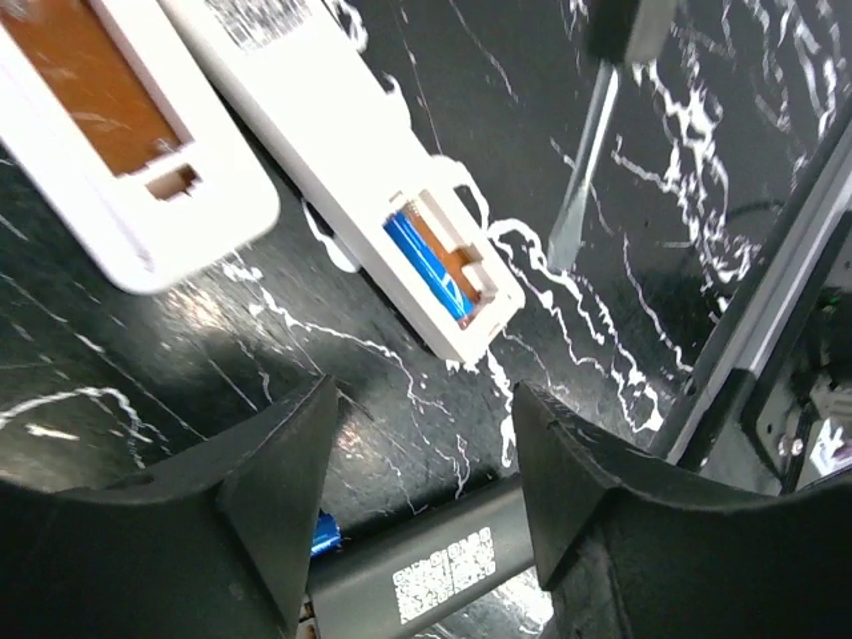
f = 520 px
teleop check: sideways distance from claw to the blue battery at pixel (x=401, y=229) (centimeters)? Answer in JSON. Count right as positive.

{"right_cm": -0.7}

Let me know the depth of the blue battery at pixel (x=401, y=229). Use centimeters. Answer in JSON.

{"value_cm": 16.3}

